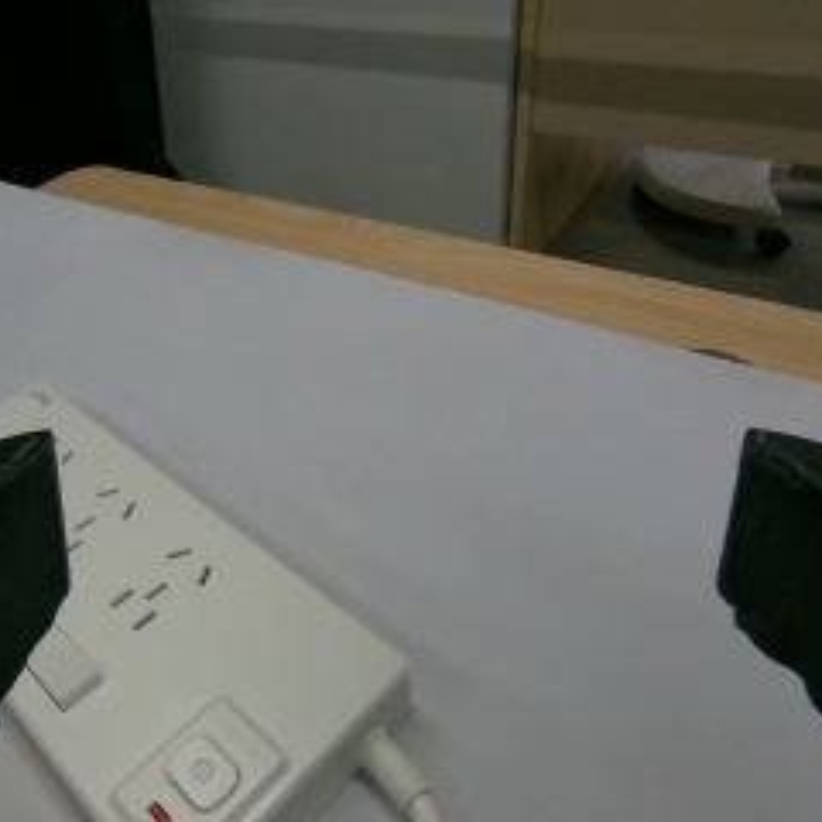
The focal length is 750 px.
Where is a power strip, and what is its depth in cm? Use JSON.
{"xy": [203, 693], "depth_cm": 20.3}
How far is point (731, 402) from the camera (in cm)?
31.5
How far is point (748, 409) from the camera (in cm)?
31.0
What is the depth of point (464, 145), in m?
1.447
